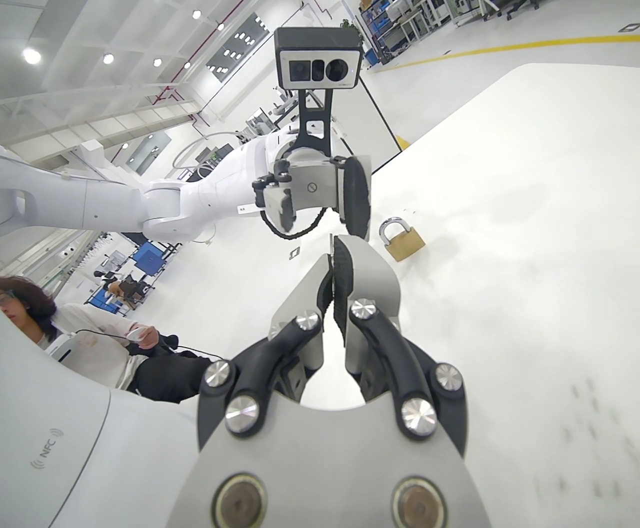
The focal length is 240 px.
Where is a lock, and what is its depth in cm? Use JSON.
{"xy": [403, 241], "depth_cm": 31.1}
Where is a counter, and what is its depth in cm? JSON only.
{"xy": [524, 199], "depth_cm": 25.7}
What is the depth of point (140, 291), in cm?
463.6
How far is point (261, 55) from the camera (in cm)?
494.9
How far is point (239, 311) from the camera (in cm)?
229.8
